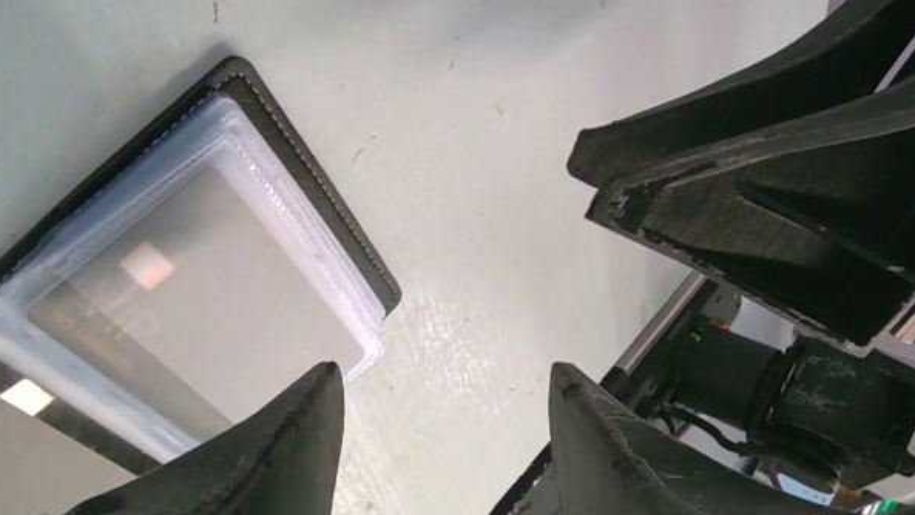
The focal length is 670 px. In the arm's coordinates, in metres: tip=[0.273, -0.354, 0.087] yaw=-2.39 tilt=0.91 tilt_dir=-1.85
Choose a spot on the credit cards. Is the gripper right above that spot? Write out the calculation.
Credit cards: pixel (195, 278)
Where the gripper would land: (254, 278)
Offset right in the picture ≈ -0.017 m
Offset up in the picture ≈ 0.006 m
Picture right, in the arm's axes = (cos(yaw), sin(yaw)) = (cos(-2.39), sin(-2.39)) = (-0.731, -0.683)
Picture up, in the arm's axes = (-sin(yaw), cos(yaw)) = (0.683, -0.731)
Move = offset right × picture right + offset up × picture up = -0.017 × (-0.731, -0.683) + 0.006 × (0.683, -0.731) = (0.017, 0.007) m
Target = tip + move = (0.273, -0.354) + (0.017, 0.007) = (0.290, -0.347) m
Length of the move = √(0.017² + 0.007²) = 0.018 m
Lined up (within 0.02 m)? 0.018 < 0.02, so yes
